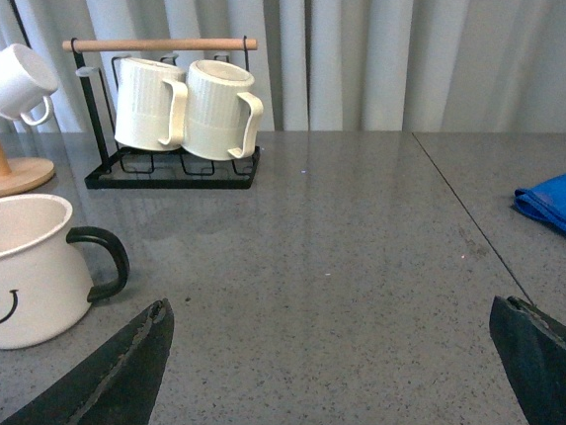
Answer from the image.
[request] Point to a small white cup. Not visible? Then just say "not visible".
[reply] (15, 81)
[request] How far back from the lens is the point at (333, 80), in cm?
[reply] about 71 cm
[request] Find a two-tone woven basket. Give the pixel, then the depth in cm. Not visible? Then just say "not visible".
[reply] not visible
